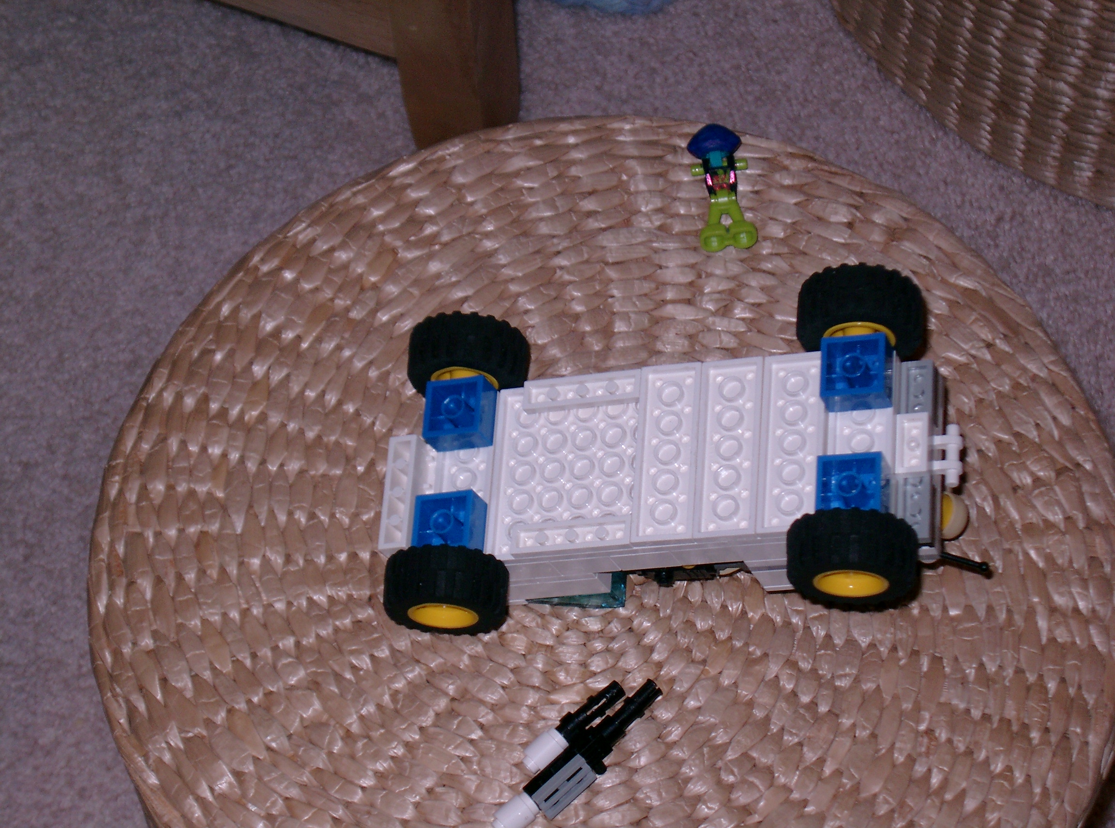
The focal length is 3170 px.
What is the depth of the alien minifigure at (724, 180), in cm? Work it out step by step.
Endpoints: (713, 124), (730, 245)
Actual span ≈ 3.4 cm
Apparent span = sqrt((730 - 713)^2 + (245 - 124)^2) = 122 px
Distance = focal length * actual span / apparent span = 3170 * 3.4 / 122 = 88.3 cm
